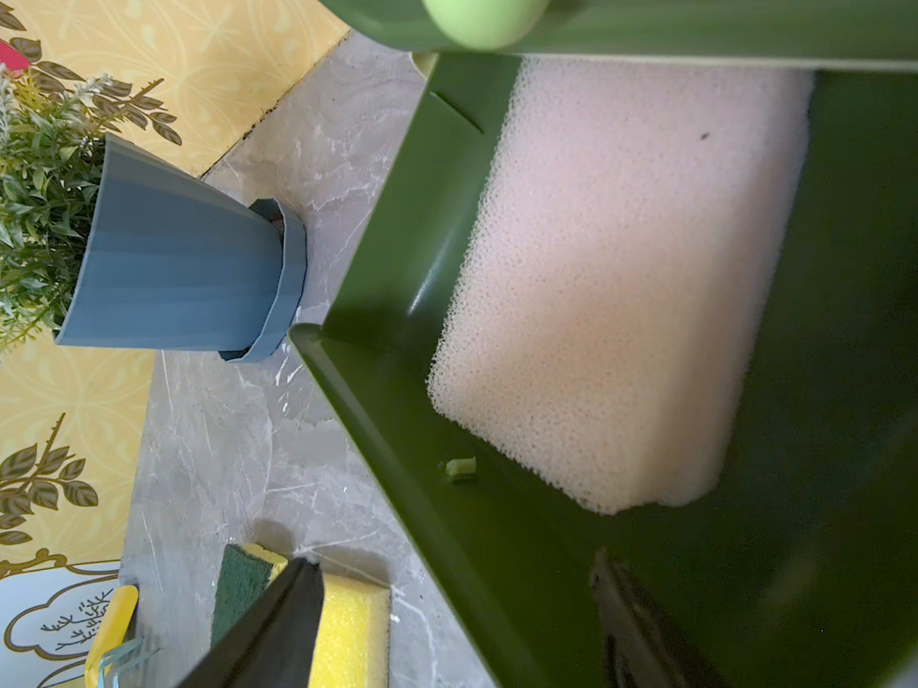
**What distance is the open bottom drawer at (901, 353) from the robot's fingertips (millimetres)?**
128 mm.

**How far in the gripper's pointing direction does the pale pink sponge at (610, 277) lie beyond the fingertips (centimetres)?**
3.7 cm.

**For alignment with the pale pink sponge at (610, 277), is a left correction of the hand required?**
No.

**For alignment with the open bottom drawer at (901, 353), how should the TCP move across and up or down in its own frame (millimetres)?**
Right: 117 mm, up: 37 mm.

